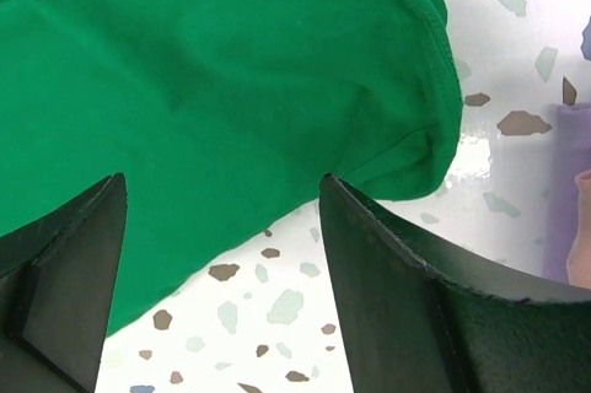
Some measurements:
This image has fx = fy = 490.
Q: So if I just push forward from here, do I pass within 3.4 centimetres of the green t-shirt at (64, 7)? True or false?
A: False
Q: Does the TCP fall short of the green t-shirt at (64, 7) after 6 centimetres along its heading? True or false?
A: True
